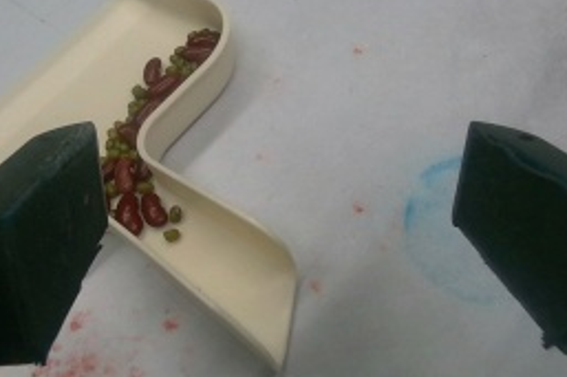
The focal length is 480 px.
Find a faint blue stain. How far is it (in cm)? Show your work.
Pixel: (442, 254)
Endpoints: (423, 173), (466, 301)
Apparent size = sqrt((466 - 423)**2 + (301 - 173)**2) = 135 px
True size ~ 4.2 cm
Distance = focal length * true size / apparent size = 480 * 4.2 / 135 = 14.9 cm
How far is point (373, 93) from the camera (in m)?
0.176
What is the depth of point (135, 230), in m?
0.163
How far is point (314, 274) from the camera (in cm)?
14.4
